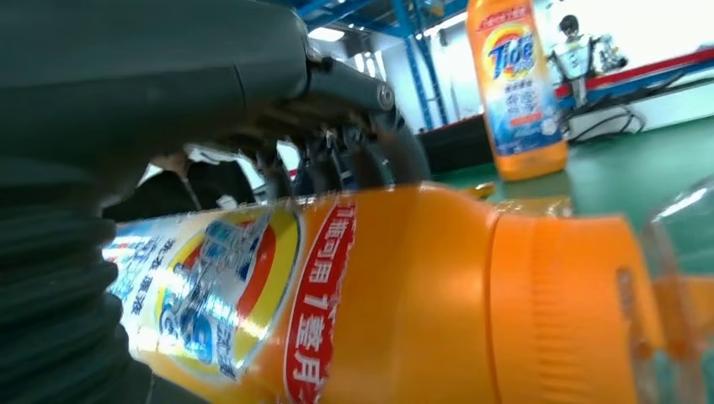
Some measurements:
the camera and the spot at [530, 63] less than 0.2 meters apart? Nope.
